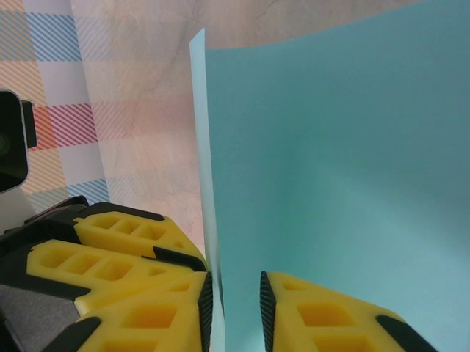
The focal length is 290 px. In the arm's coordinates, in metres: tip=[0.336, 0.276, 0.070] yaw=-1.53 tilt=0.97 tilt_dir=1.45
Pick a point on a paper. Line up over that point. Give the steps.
Paper: pixel (333, 131)
Spot straight below the gripper: (342, 234)
Error right in the image: about -0.009 m
Error up in the image: about 0.042 m
Image right, in the arm's axes = (cos(yaw), sin(yaw)) = (cos(-1.53), sin(-1.53)) = (0.041, -0.999)
Image up, in the arm's axes = (-sin(yaw), cos(yaw)) = (0.999, 0.041)
Move = error right * image right + error up * image up = -0.009 * (0.041, -0.999) + 0.042 * (0.999, 0.041) = (0.042, 0.011) m
Target = tip + move = (0.336, 0.276) + (0.042, 0.011) = (0.378, 0.287) m
Length of the move = sqrt(0.042^2 + 0.011^2) = 0.043 m
Already lined up (within 0.02 m)? 0.043 >= 0.02, so no
